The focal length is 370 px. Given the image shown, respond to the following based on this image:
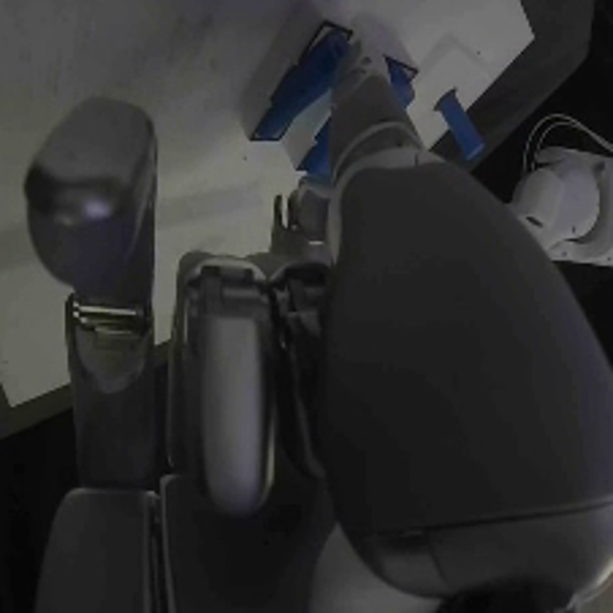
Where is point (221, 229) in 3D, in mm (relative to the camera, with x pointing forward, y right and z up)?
(211, -51, 36)

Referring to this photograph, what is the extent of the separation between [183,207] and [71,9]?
108 millimetres

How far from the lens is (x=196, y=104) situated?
5.09 inches

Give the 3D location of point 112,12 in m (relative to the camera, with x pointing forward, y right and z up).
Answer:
(0.078, -0.055, 0.061)

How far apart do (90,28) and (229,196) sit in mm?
120

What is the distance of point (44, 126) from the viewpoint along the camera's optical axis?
93 millimetres

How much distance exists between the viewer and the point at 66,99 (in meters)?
0.09

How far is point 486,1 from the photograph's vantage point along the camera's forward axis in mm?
176

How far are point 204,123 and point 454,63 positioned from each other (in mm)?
175

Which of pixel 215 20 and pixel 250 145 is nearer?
pixel 215 20

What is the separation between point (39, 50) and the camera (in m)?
0.07

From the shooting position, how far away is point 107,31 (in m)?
0.08

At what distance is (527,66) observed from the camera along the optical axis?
1.072 ft

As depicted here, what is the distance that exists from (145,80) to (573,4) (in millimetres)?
406

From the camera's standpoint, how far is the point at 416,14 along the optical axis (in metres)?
0.15

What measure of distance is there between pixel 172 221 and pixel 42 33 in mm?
105

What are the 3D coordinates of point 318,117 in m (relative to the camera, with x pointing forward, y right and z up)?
(0.162, 0.005, 0.071)

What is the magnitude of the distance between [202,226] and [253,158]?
0.133 ft

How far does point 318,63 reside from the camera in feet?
0.39
